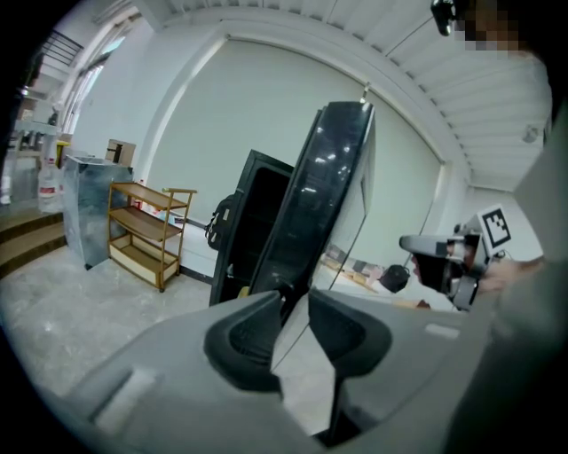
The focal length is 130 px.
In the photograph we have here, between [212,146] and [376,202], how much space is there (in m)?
1.742

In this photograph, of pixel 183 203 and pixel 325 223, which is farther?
pixel 183 203

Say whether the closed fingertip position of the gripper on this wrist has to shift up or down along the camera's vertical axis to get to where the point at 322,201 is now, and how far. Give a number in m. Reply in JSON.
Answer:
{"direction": "up", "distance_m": 0.070}

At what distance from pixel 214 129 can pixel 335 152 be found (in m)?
1.379

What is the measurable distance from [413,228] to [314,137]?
7.424 ft

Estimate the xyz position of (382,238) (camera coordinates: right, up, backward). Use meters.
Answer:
(1.146, -0.154, -1.458)

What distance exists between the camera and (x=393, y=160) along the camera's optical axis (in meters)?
1.234

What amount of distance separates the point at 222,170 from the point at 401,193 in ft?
6.559

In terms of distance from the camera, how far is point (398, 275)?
1381 millimetres

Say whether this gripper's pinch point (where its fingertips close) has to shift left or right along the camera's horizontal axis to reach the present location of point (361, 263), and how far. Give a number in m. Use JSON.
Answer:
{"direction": "right", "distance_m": 0.925}

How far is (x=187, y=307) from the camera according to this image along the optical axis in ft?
2.487

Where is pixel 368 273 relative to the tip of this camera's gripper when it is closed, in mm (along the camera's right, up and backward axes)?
(1008, -558, -1400)

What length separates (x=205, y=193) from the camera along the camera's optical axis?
3.581 feet

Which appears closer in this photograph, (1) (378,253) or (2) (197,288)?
(2) (197,288)

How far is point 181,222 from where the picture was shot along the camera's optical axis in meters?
1.089

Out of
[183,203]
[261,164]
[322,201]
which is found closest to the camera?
[322,201]

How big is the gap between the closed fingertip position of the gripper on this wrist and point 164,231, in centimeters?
98.7

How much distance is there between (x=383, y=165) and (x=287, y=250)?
1.694 metres

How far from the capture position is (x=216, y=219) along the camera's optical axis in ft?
3.061

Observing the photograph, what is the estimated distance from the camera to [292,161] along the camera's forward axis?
113.9 centimetres

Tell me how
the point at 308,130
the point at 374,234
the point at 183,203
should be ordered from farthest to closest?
the point at 374,234
the point at 308,130
the point at 183,203

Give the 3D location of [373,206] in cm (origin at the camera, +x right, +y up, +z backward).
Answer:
(93.0, 21.5, -133.5)

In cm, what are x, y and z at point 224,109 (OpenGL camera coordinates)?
(-58.5, 105.4, -92.0)

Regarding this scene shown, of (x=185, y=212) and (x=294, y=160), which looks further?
(x=294, y=160)

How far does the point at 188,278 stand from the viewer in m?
0.999

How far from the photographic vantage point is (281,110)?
3.282 feet

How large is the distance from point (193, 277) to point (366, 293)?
68.70 inches
